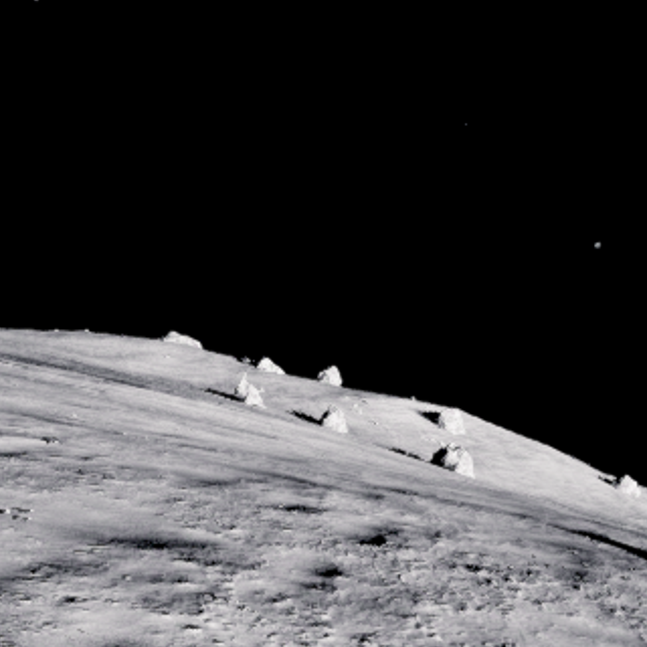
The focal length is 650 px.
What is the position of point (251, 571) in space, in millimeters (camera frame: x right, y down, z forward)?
(-535, 1873, 4640)

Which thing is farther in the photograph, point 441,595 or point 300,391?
point 300,391

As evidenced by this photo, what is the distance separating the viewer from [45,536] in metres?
4.49

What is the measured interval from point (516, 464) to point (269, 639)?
70104mm

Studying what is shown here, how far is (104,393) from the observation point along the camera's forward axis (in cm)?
1562

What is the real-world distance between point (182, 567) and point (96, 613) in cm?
105

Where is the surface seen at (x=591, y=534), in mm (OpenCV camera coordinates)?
(4249, 3417, 9963)

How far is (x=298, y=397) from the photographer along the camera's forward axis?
7413 cm

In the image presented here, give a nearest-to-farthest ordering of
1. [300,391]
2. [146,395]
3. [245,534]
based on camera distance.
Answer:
[245,534] < [146,395] < [300,391]

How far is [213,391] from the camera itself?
6623 cm

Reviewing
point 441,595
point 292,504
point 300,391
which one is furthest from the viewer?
point 300,391

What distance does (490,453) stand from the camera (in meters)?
69.4

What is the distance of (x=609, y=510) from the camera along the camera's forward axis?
5931cm

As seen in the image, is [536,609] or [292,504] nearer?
[536,609]

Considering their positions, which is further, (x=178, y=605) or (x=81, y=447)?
(x=81, y=447)

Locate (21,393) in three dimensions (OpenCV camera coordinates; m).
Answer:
(-5.69, 1.40, 12.07)

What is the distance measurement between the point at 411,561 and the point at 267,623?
238 centimetres

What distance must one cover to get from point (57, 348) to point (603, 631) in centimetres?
7564

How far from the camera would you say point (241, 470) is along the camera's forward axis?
341 inches

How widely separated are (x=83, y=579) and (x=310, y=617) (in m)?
1.44

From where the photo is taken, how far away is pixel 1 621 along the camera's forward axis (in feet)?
10.3

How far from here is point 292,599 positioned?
4.23m

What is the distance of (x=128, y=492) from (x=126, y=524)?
1.09m
